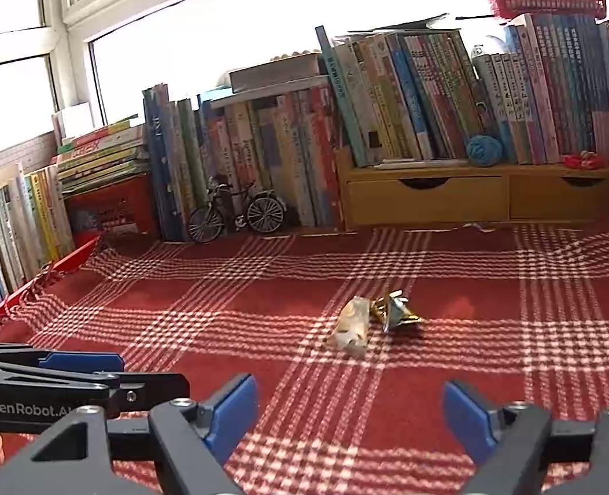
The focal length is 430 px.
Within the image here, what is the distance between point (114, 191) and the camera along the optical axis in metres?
0.794

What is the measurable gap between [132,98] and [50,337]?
28.76 inches

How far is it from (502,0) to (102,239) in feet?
2.696

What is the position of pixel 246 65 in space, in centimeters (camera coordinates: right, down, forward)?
(-11.1, -32.8, 72.4)

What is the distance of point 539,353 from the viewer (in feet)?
1.045

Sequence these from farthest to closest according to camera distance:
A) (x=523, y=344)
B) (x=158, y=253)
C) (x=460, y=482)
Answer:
(x=158, y=253) > (x=523, y=344) > (x=460, y=482)

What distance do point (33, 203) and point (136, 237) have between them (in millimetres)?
245

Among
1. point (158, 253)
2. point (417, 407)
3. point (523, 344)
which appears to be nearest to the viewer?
point (417, 407)

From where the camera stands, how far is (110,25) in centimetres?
92.0

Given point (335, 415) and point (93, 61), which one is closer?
point (335, 415)

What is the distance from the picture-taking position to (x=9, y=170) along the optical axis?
2.261ft

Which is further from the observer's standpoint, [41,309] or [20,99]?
[20,99]

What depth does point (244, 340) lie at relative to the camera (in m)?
0.431

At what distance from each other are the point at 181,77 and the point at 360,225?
0.597m

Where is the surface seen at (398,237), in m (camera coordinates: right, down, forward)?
(0.134, -0.014, 0.607)

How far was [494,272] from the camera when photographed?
0.465 m

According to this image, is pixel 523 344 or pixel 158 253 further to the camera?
pixel 158 253

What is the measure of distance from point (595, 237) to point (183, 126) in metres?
0.684

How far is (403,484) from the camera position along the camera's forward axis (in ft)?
0.776

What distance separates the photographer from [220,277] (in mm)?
590

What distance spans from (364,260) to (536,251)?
0.226 m

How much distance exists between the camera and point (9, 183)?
688 millimetres

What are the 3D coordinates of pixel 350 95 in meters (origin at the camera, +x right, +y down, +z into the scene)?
(0.071, -0.251, 0.675)
